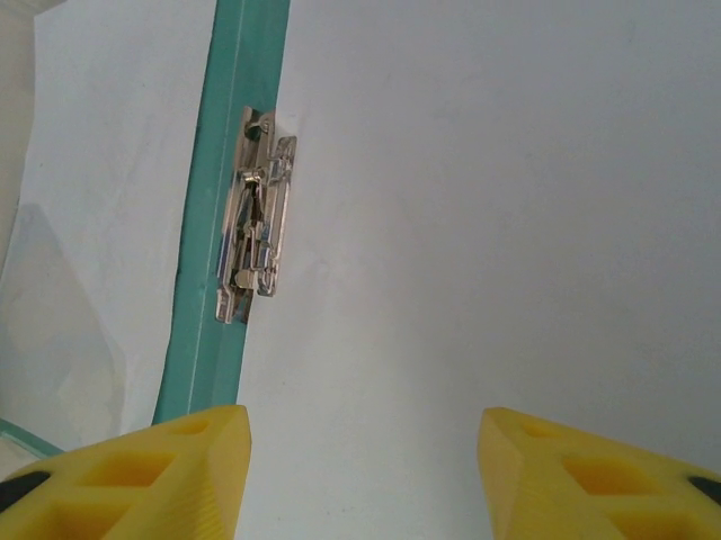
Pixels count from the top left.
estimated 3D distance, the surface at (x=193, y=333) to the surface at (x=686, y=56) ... 21.6 centimetres.
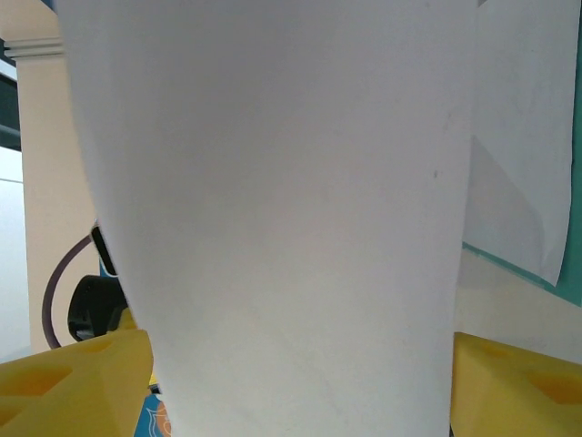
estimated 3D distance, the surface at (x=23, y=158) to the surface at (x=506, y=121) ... 101.8 centimetres.
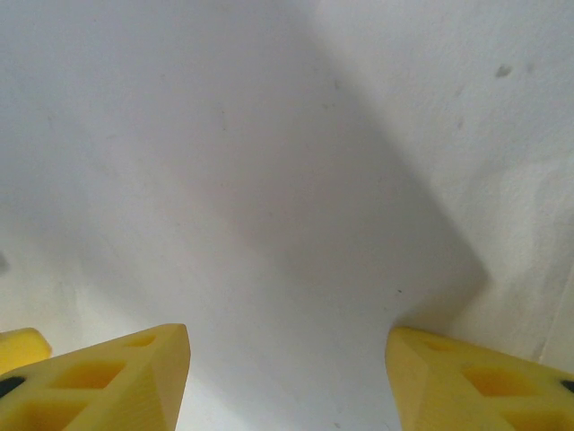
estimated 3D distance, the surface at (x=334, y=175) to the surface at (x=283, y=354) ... 6.8 centimetres.
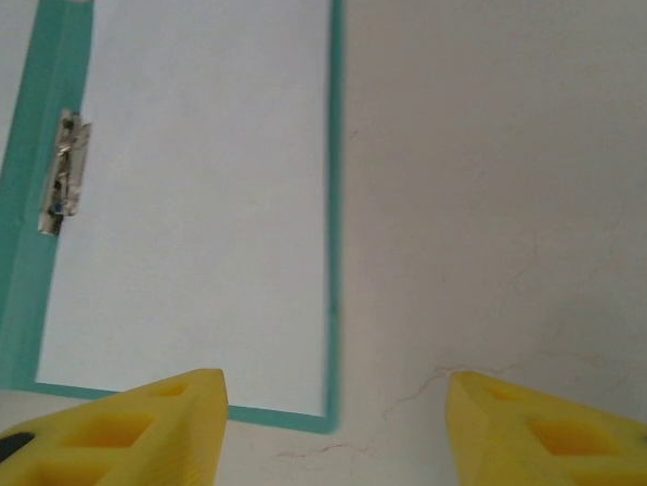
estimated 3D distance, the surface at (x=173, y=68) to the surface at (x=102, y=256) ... 13.0 centimetres.
